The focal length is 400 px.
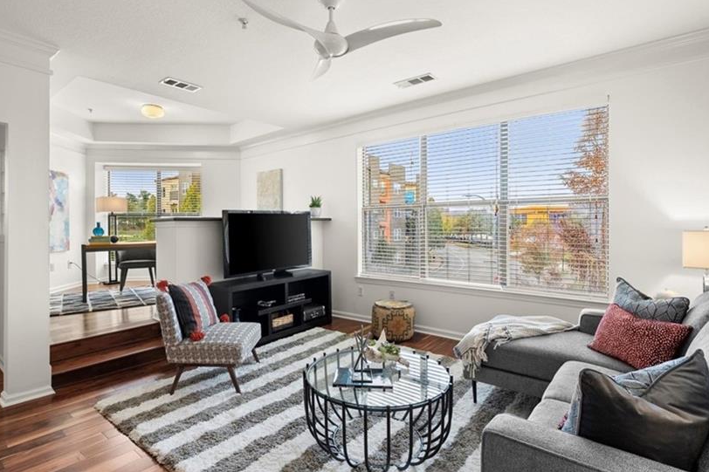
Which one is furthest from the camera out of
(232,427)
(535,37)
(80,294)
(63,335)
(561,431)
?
(80,294)

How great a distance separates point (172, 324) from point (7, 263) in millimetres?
1236

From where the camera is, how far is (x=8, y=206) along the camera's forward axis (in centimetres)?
278

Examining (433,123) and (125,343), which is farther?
(433,123)

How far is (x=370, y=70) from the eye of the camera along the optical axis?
355 centimetres

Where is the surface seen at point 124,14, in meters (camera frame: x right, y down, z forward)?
(-1.51, -1.45, 2.53)

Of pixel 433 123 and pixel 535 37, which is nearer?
pixel 535 37

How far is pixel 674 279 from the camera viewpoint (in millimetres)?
3269

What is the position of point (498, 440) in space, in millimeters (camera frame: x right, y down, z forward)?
(468, 668, 1350)

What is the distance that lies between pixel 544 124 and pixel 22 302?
4607 millimetres

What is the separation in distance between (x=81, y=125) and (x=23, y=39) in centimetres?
372

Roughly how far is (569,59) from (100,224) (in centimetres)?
704

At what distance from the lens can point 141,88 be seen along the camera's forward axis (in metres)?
3.91

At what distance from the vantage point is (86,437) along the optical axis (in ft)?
7.85

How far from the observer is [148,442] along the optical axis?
2.31 m

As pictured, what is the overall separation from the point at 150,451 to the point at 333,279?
344 cm

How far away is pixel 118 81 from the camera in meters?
3.67

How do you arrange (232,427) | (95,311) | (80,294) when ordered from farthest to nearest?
(80,294) → (95,311) → (232,427)

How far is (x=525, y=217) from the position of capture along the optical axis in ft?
13.1

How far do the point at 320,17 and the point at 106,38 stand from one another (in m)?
1.62

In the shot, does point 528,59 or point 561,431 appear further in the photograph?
point 528,59

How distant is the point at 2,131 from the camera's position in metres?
3.52

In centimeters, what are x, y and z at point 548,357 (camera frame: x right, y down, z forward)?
(121, 75, 257)
